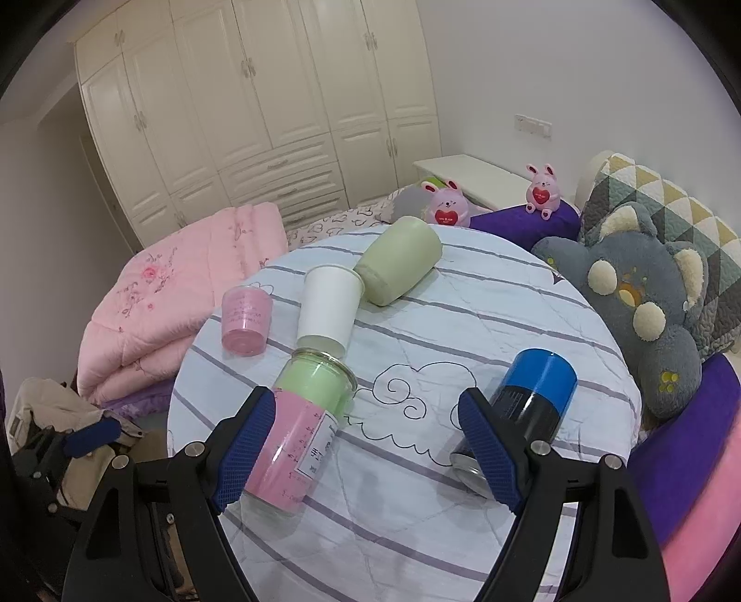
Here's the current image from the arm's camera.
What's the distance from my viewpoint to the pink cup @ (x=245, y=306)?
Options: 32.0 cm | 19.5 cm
32.0 cm

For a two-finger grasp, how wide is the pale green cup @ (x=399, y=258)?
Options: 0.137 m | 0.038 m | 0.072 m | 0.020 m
0.072 m

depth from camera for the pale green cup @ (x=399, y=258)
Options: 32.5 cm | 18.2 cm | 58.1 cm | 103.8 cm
32.5 cm

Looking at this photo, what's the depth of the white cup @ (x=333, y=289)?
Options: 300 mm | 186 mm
300 mm

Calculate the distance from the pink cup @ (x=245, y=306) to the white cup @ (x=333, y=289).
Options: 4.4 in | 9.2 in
4.4 in

